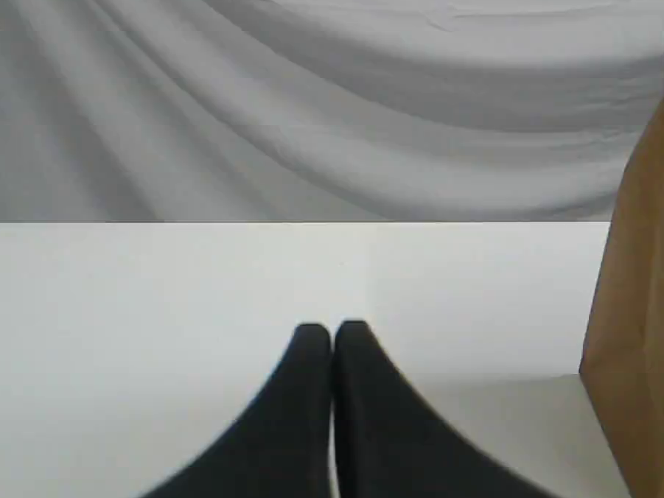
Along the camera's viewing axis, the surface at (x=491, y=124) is 1.3 meters out.
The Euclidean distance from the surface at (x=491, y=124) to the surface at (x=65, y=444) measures 1.1 meters.
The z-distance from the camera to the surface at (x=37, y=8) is 1.2 meters.
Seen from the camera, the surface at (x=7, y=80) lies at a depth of 1.3 meters.
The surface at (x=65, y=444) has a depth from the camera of 0.4 meters.
